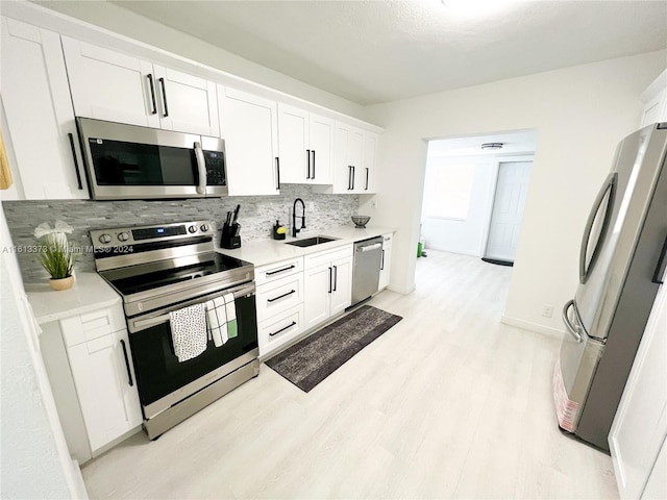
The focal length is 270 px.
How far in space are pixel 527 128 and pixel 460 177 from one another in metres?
3.66

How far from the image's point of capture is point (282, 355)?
94.0 inches

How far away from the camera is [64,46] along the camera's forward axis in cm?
132

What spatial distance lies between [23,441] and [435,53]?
2.96m

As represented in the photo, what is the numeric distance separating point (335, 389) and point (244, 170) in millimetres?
1848

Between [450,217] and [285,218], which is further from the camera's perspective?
[450,217]

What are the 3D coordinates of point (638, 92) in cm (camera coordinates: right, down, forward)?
(245, -127, 215)

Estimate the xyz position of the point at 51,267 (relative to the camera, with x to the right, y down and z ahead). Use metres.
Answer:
(-1.47, 0.09, 1.40)

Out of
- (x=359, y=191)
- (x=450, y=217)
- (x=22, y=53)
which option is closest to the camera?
(x=22, y=53)

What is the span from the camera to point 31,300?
132 centimetres

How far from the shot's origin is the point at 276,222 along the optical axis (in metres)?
2.88

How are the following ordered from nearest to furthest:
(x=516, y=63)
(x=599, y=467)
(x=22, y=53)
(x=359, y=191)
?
1. (x=22, y=53)
2. (x=599, y=467)
3. (x=516, y=63)
4. (x=359, y=191)

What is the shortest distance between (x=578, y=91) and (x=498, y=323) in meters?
2.35

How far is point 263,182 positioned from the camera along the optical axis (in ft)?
7.54

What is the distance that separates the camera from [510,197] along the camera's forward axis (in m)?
5.59

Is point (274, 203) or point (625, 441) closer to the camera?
point (625, 441)

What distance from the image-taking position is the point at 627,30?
179cm

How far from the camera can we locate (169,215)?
2004mm

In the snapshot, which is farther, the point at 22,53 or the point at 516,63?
the point at 516,63

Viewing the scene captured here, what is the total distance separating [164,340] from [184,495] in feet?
2.54

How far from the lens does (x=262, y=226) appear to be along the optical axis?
2746mm

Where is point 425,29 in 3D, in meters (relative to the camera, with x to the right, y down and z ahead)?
(0.64, -1.53, 1.85)

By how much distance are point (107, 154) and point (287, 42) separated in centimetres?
153
